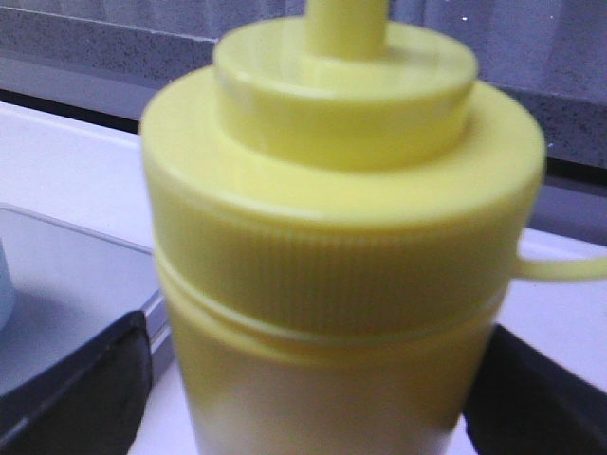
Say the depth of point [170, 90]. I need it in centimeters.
7.6 centimeters
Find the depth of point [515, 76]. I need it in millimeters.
294 millimeters
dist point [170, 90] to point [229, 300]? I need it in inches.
1.5 inches
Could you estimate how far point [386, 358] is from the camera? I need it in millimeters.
63 millimeters
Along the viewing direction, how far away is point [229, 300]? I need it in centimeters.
6.1 centimeters
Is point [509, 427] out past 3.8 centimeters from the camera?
Yes
